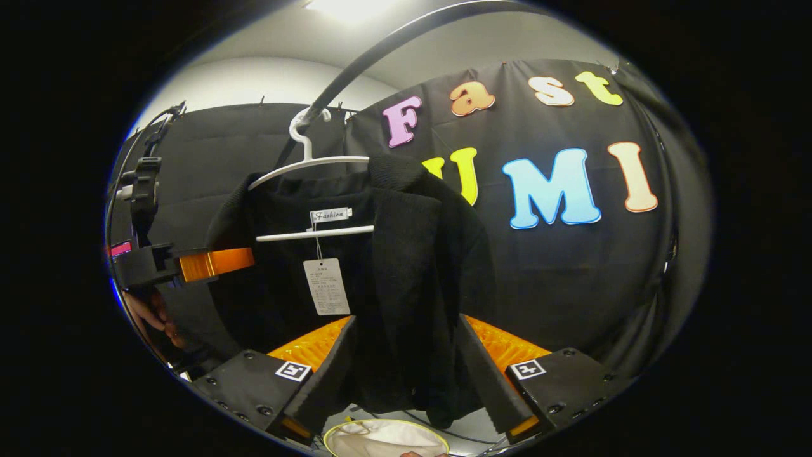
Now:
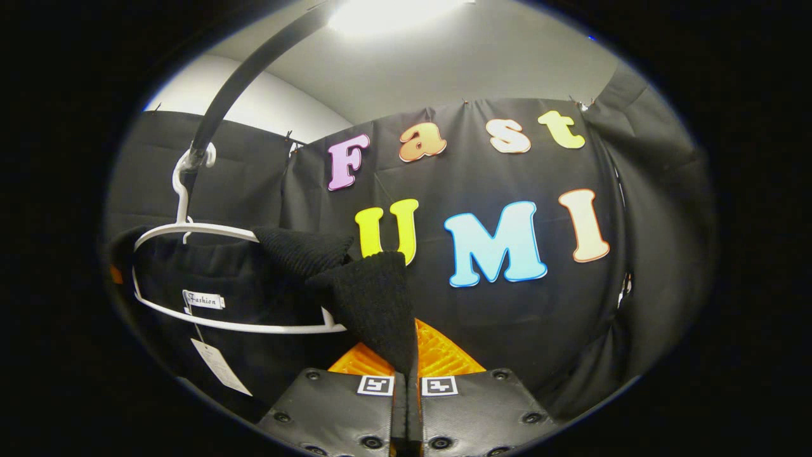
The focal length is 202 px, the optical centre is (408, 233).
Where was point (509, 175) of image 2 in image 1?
[557, 125]
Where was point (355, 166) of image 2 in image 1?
[412, 124]
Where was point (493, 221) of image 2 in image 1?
[548, 166]
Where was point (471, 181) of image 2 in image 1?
[524, 131]
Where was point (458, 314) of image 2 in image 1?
[519, 257]
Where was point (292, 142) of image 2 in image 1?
[345, 111]
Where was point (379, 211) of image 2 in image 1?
[440, 160]
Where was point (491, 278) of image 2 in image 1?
[549, 220]
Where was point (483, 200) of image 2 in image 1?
[536, 147]
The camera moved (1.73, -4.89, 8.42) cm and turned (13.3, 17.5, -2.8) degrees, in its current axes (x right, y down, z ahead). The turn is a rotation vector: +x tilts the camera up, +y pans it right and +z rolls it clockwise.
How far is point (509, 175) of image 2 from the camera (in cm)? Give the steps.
Same point in image 1: (557, 125)
Lens distortion: too large to triangulate
Depth by eye ≈ 66.5 cm
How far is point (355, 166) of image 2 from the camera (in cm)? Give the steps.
Same point in image 1: (412, 124)
Lens distortion: too large to triangulate
Depth by eye ≈ 95.1 cm
